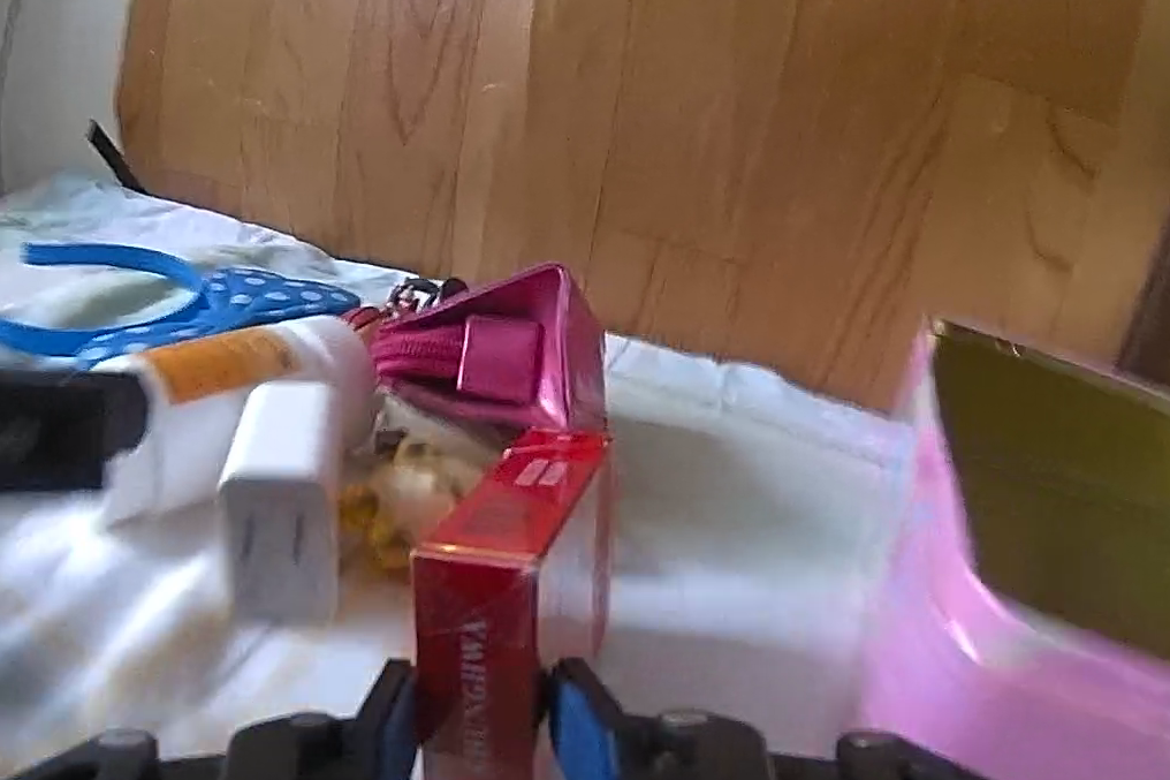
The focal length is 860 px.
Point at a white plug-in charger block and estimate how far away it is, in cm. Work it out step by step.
Position in the image: (279, 492)
Edges: (219, 492), (336, 507)
Size in pixels = sqrt((336 - 219)^2 + (507 - 492)^2) = 118 px
Actual size: about 2.9 cm
Depth = focal length * actual size / size in pixels = 860 * 2.9 / 118 = 21.1 cm
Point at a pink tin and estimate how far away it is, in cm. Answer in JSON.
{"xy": [1137, 606], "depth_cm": 31.6}
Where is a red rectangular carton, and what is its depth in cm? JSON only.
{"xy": [509, 585], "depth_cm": 11.9}
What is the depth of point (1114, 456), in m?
0.369
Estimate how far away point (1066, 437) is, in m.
0.378
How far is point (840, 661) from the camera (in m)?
0.237
